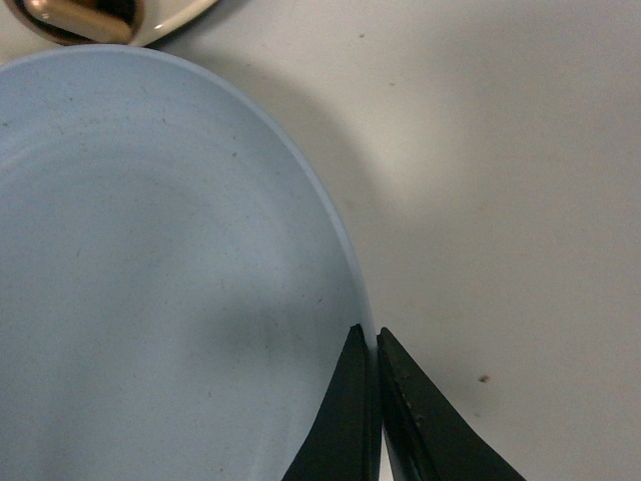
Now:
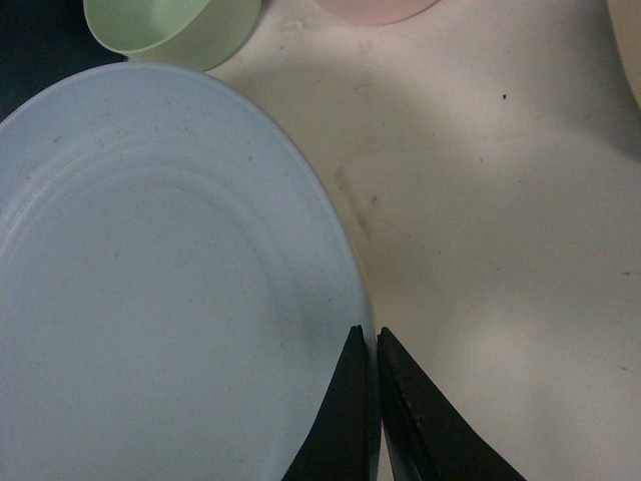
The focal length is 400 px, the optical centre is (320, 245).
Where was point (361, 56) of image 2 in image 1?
out of view
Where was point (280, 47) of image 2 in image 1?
out of view
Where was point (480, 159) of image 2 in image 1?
out of view
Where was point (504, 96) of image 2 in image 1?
out of view
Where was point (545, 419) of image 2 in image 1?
out of view
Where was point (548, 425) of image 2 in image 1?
out of view
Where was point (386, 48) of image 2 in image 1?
out of view
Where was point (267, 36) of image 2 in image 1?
out of view
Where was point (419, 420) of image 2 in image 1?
on the gripper
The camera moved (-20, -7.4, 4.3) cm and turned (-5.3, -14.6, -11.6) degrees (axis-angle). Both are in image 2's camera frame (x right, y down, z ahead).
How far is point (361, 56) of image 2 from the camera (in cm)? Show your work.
Match in image 1: out of view, so can't triangulate
Estimated depth ~ 22.2 cm
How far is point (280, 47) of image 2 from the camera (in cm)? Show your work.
Match in image 1: out of view, so can't triangulate
Estimated depth ~ 24.5 cm
